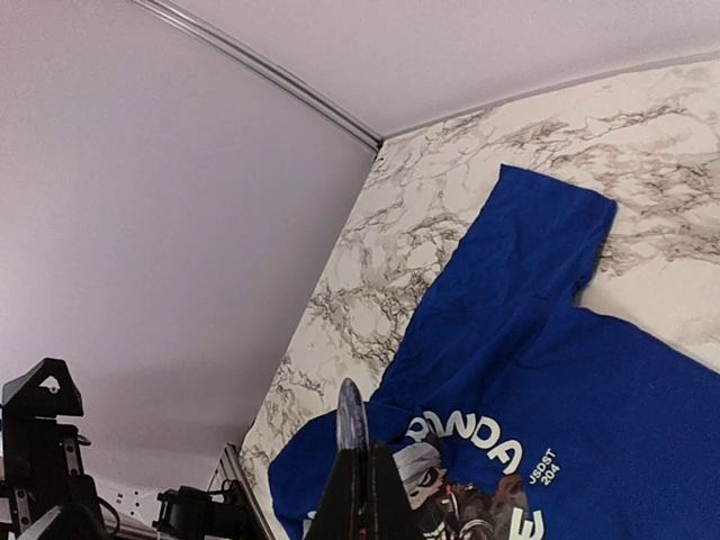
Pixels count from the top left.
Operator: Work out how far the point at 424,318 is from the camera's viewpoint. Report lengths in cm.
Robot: 42.4
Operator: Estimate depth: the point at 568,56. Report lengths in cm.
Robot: 37.5
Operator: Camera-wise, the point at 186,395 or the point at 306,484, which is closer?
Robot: point at 306,484
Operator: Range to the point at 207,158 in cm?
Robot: 68.7
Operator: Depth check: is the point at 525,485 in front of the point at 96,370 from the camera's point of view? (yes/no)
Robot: Yes.
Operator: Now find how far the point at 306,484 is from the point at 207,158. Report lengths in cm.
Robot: 61.7
